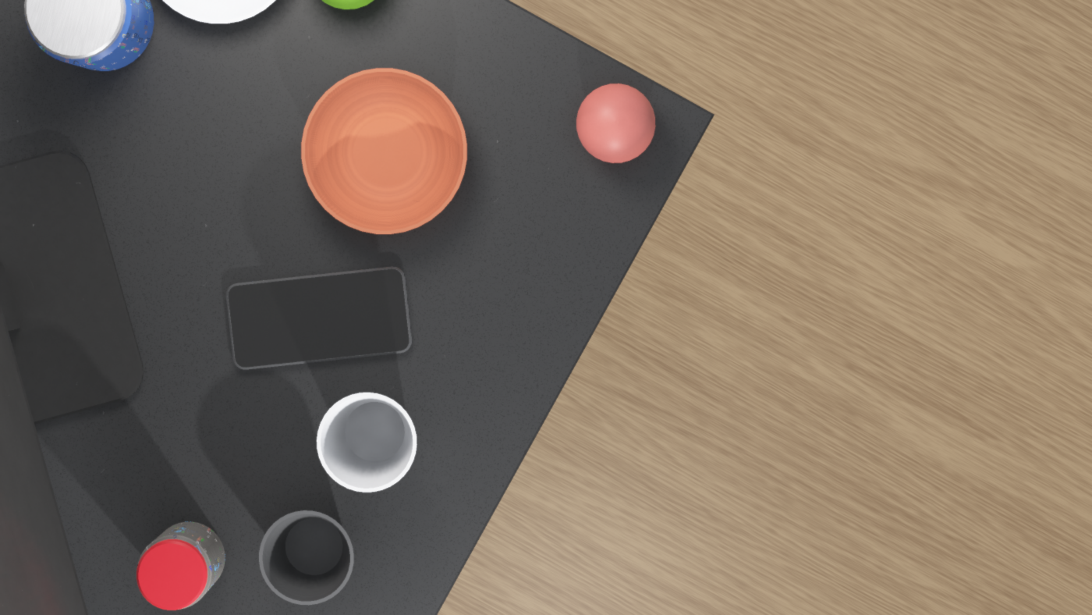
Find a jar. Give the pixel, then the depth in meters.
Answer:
(180,566), 2.162 meters

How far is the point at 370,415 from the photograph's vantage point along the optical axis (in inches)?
89.32

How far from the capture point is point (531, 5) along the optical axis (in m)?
3.202

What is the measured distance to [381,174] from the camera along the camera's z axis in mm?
2260

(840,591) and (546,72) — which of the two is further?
(840,591)

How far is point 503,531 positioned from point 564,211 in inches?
40.48

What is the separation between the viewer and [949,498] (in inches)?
127.00

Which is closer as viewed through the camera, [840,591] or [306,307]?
[306,307]

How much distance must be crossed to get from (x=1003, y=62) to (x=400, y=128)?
1.172m

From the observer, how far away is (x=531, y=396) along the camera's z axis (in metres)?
2.272

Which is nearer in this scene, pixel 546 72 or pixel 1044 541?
pixel 546 72

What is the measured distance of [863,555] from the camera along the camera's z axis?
10.593ft

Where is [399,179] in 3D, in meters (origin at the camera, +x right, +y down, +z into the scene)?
(-0.125, -0.109, 2.260)

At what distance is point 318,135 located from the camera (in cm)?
223.8

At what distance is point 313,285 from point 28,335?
24.7cm

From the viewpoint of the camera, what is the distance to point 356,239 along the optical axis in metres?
2.267

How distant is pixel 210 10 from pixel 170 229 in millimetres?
190

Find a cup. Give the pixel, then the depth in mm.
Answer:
(306, 557), 2274 mm

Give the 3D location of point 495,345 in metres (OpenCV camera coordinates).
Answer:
(-0.043, 0.032, 2.270)
